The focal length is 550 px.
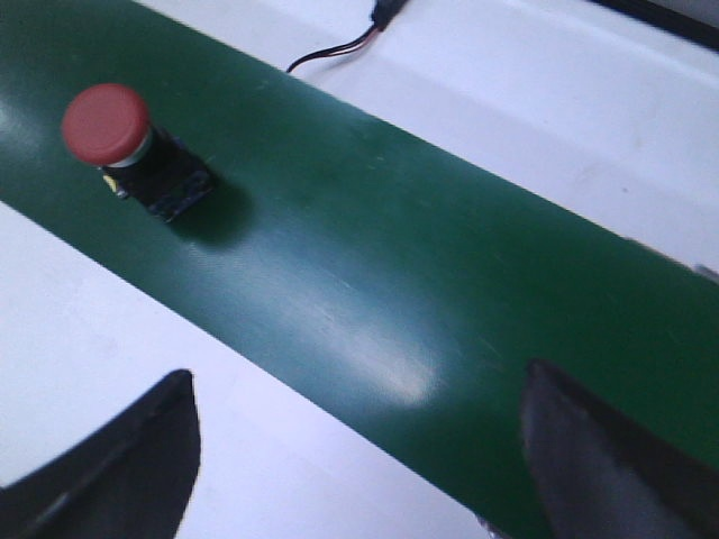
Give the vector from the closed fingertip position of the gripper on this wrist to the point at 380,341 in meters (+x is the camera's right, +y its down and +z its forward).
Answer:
(0.009, 0.010, 0.156)

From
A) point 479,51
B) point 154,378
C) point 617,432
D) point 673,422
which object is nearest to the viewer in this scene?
point 617,432

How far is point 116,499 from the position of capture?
78 millimetres

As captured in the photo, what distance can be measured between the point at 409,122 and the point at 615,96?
13.5 centimetres

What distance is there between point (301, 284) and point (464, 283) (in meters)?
0.082

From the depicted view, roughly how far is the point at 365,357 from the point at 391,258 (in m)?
0.051

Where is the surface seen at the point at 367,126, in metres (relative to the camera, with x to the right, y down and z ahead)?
(0.006, -0.071, 0.302)

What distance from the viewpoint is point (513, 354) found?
10.40 inches

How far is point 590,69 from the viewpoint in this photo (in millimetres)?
374

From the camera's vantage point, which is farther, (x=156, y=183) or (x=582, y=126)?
(x=582, y=126)

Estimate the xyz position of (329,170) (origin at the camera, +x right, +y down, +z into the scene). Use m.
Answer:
(-0.014, -0.047, 0.298)

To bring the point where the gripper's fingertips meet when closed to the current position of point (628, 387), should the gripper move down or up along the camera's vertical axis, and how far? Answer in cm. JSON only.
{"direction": "down", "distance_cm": 2.8}

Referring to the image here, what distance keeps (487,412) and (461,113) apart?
205 mm

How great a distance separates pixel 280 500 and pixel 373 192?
18.7cm

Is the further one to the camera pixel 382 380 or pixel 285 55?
pixel 285 55

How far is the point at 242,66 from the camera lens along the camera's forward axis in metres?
0.320

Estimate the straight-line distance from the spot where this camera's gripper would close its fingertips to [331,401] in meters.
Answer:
0.156

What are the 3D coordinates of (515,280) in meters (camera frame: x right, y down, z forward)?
(0.078, 0.012, 0.273)

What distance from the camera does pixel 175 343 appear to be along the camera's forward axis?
0.355 meters

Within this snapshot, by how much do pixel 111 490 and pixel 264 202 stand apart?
229 mm

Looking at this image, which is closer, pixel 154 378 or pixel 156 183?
pixel 156 183

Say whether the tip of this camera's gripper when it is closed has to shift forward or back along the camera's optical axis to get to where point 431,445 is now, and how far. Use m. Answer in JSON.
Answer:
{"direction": "forward", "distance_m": 0.141}

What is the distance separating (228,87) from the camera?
318 mm

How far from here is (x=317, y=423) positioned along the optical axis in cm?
33.4

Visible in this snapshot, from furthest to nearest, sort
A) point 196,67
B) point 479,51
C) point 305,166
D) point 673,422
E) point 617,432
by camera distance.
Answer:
point 479,51 → point 196,67 → point 305,166 → point 673,422 → point 617,432

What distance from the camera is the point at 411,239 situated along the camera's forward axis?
0.284 m

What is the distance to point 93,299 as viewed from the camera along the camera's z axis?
0.368m
